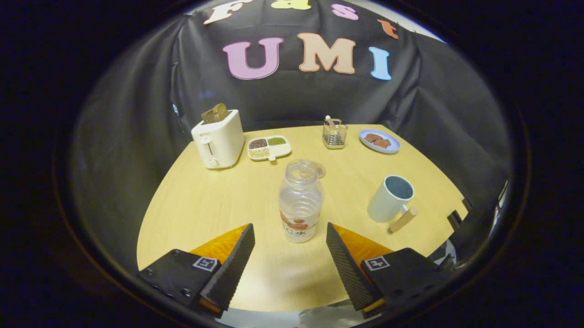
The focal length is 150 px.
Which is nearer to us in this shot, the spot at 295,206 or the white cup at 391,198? spot at 295,206
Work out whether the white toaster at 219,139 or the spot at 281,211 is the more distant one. white toaster at 219,139
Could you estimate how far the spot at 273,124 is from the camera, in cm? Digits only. 80.1
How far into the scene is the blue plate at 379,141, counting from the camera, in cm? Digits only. 56.9
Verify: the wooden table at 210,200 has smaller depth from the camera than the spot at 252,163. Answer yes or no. yes
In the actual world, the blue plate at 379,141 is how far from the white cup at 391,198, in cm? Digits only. 43.5
